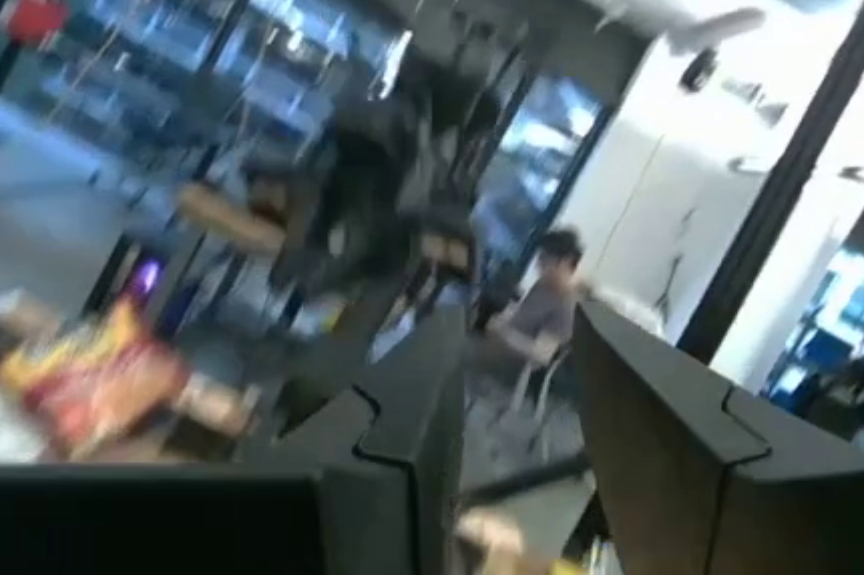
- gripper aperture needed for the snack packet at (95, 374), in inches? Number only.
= 4.5
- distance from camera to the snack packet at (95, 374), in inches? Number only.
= 20.9
